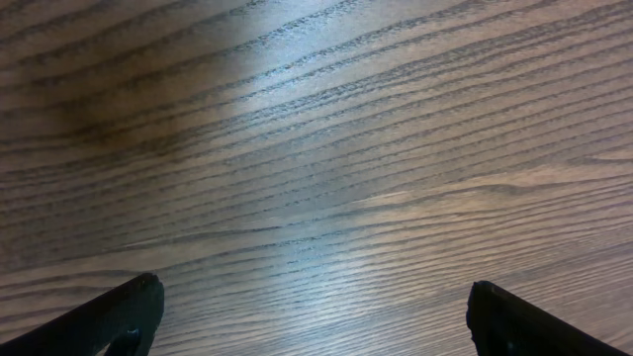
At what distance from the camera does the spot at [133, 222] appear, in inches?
5.2 inches
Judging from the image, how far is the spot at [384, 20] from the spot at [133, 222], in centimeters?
13.4 centimeters
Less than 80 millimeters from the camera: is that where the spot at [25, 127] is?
No
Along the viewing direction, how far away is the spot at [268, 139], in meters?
0.136 meters
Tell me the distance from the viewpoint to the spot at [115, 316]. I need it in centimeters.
7.4 centimeters
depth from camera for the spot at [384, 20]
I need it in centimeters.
13.2 centimeters
